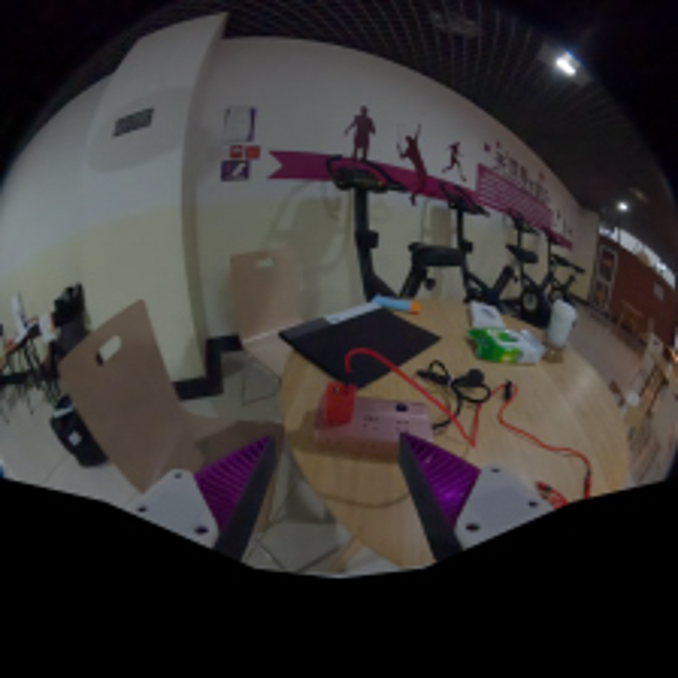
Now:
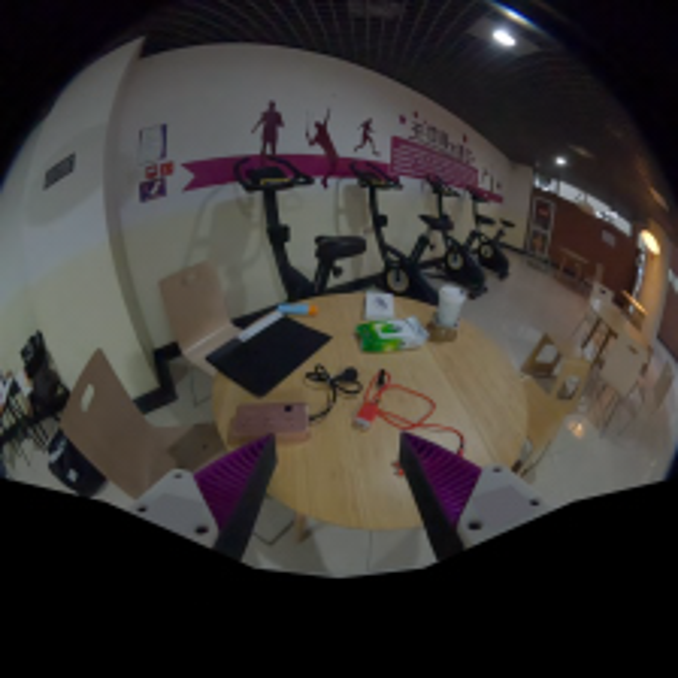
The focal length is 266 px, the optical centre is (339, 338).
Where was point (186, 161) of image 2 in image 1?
[274, 149]
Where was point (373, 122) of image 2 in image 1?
[461, 146]
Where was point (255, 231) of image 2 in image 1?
[339, 236]
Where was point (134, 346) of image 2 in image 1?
[187, 327]
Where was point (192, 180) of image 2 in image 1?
[278, 169]
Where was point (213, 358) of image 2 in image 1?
[289, 336]
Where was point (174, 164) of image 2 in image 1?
[260, 150]
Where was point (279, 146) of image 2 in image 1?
[371, 153]
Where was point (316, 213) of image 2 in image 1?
[402, 229]
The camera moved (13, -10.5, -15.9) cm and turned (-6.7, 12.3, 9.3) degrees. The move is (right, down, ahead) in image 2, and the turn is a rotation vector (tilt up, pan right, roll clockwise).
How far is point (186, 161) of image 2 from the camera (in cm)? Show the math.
In image 1: (274, 149)
Lens distortion: too large to triangulate
Estimated depth: about 129.9 cm
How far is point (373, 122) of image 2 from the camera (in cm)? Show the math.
In image 1: (461, 146)
Lens distortion: too large to triangulate
Estimated depth: about 207.6 cm
